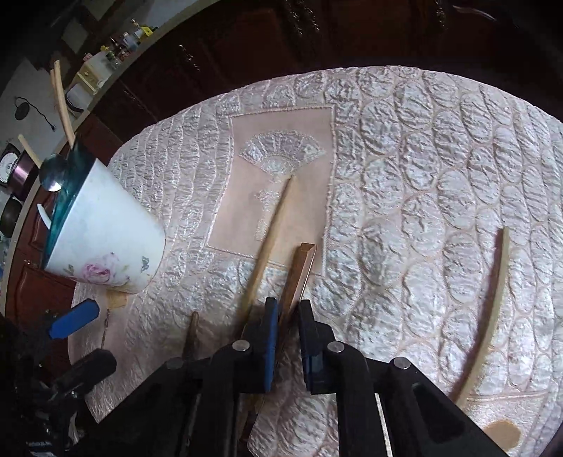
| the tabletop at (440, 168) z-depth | 115 millimetres |
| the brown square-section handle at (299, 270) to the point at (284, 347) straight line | 47 millimetres |
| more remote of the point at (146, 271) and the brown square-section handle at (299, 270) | the point at (146, 271) |
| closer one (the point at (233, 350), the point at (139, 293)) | the point at (233, 350) |
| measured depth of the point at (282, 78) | 156 millimetres |
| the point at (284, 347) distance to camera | 118 millimetres |
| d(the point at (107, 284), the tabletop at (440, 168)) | 292 millimetres |
